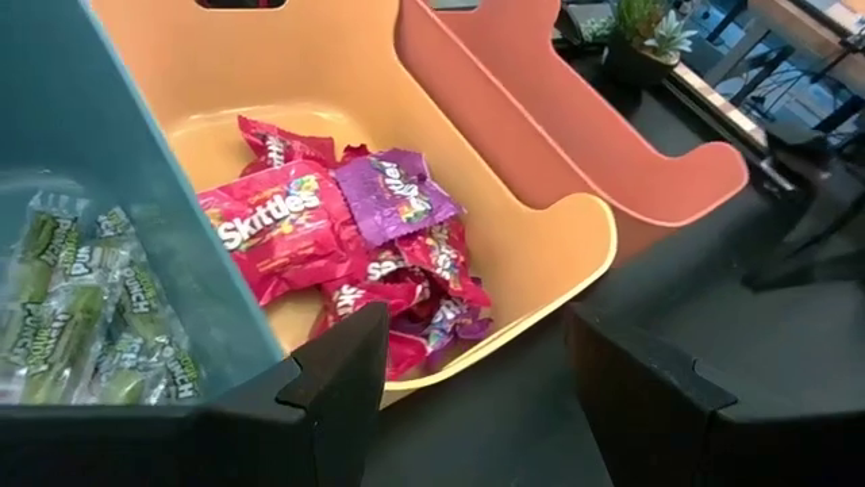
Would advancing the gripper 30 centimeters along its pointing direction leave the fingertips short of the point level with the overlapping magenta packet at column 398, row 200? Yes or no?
No
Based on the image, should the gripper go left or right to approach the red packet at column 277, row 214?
Left
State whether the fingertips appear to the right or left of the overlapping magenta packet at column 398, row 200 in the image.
Right
